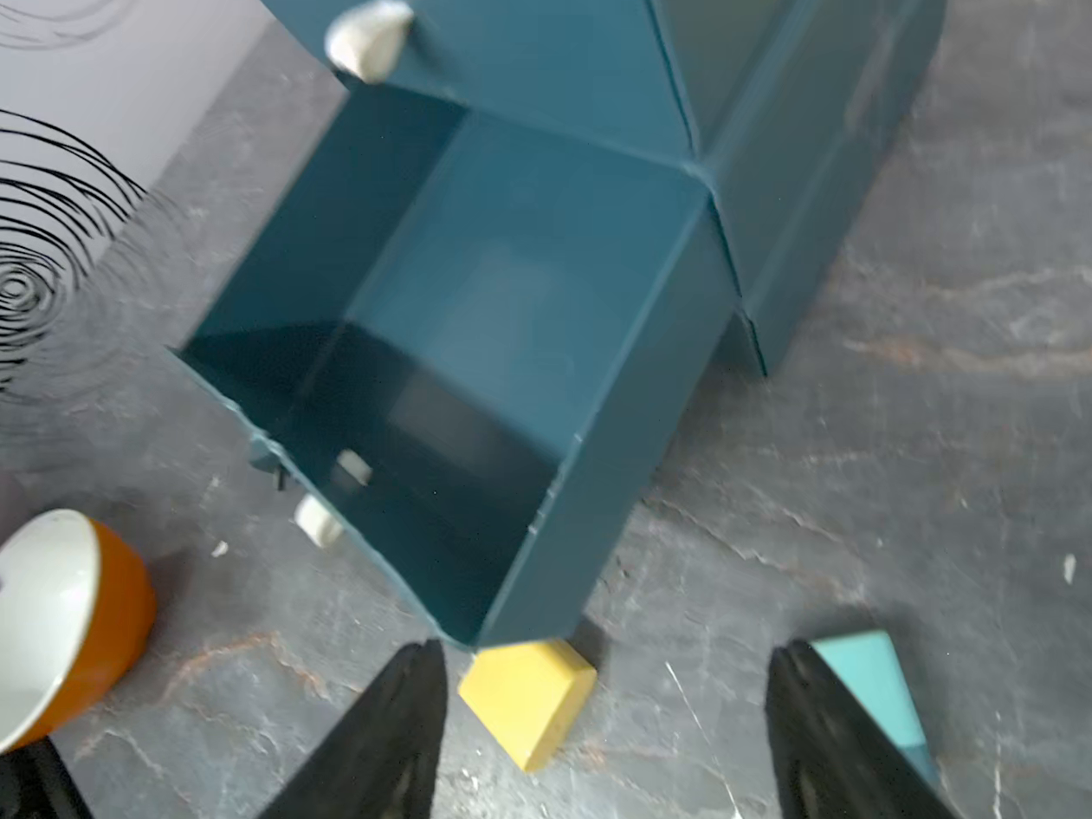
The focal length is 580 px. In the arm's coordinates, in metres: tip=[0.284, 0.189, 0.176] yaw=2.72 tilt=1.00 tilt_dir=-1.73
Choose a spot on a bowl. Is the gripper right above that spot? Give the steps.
Bowl: at (50, 630)
Spot straight below the gripper: (762, 670)
Error right in the picture: about -0.423 m
Error up in the picture: about 0.015 m
Picture right, in the arm's axes = (cos(yaw), sin(yaw)) = (cos(2.72), sin(2.72)) = (-0.912, 0.409)
Picture up, in the arm's axes = (-sin(yaw), cos(yaw)) = (-0.409, -0.912)
Move = error right * picture right + error up * picture up = -0.423 * (-0.912, 0.409) + 0.015 * (-0.409, -0.912) = (0.380, -0.187) m
Goal = tip + move = (0.284, 0.189) + (0.380, -0.187) = (0.664, 0.002) m
Distance to move = sqrt(0.380^2 + (-0.187)^2) = 0.424 m
Lined up (within 0.02 m)? 0.424 >= 0.02, so no
